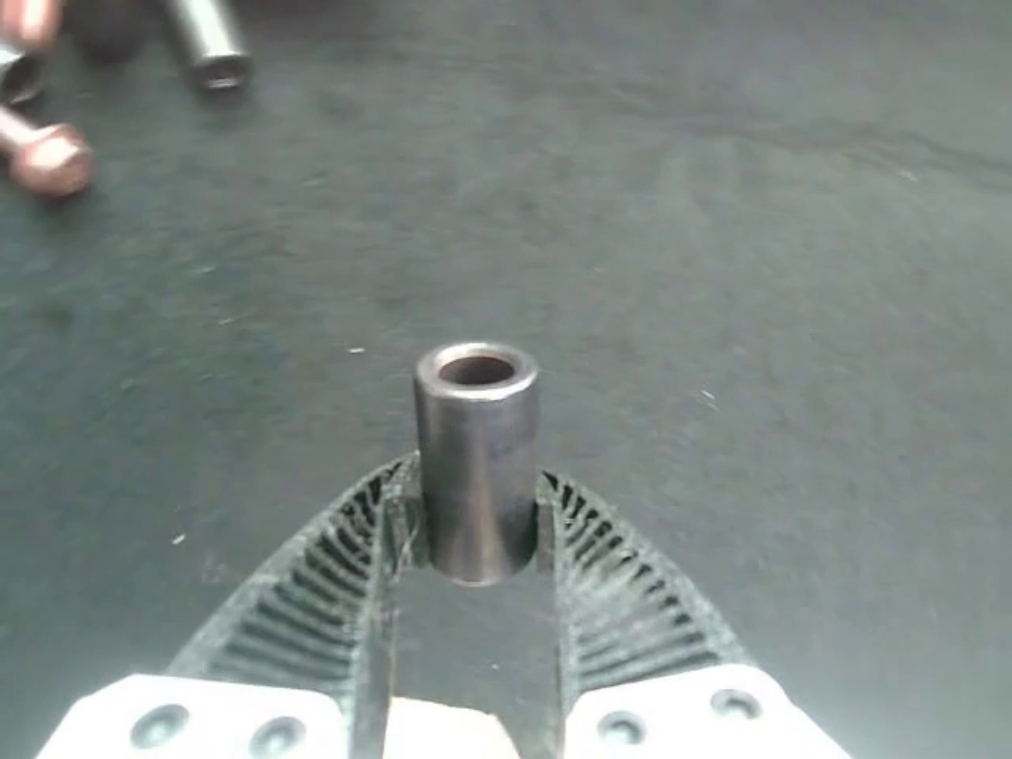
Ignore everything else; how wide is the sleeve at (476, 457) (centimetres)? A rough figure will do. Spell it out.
two centimetres
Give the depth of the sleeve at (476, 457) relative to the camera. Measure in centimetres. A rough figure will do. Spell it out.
eleven centimetres
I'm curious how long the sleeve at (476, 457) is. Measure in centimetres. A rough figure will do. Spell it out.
four centimetres
